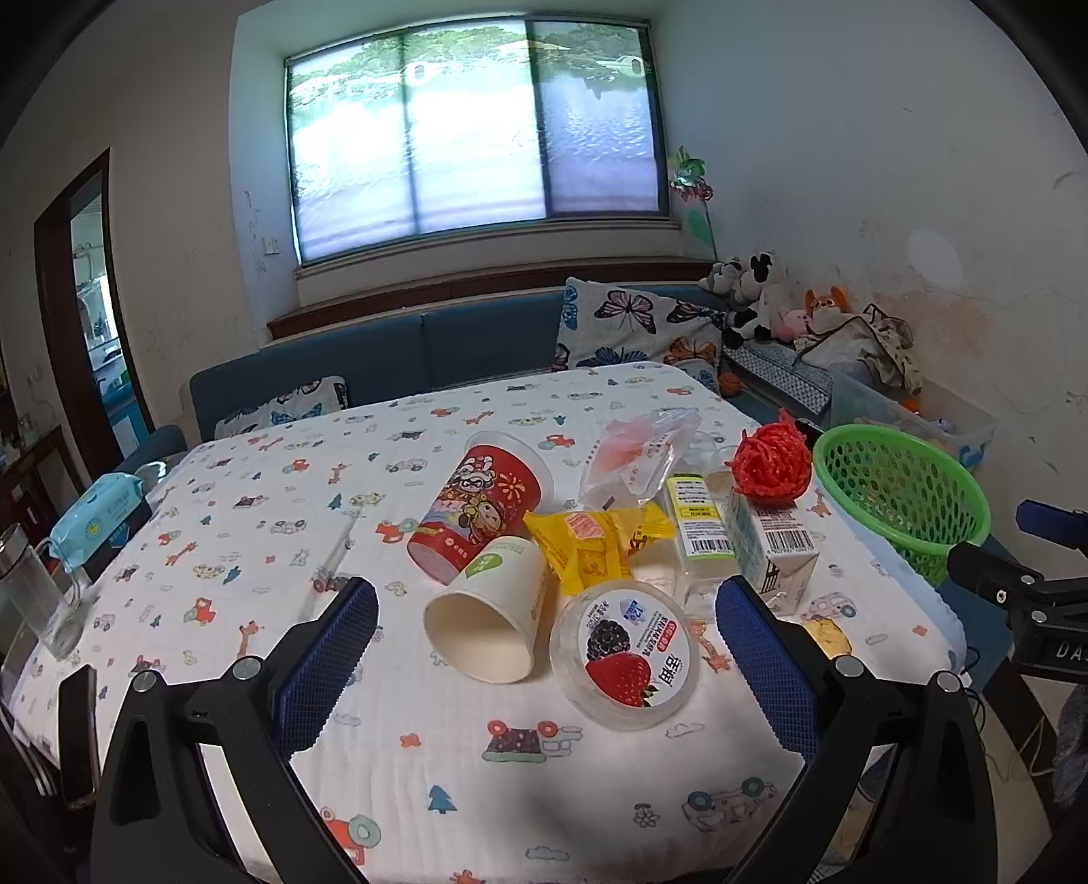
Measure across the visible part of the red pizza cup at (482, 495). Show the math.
Real size: about 13.2 cm
Edges: (415, 562), (531, 448)
Size in pixels = sqrt((531 - 415)^2 + (562 - 448)^2) = 163 px
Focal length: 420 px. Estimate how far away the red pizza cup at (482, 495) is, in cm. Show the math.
Distance = focal length * real size / size in pixels = 420 * 13.2 / 163 = 34.0 cm
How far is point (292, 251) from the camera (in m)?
1.712
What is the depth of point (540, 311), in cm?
138.4
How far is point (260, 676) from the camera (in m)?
0.061
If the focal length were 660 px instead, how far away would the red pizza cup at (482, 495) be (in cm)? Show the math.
Distance = focal length * real size / size in pixels = 660 * 13.2 / 163 = 53.4 cm
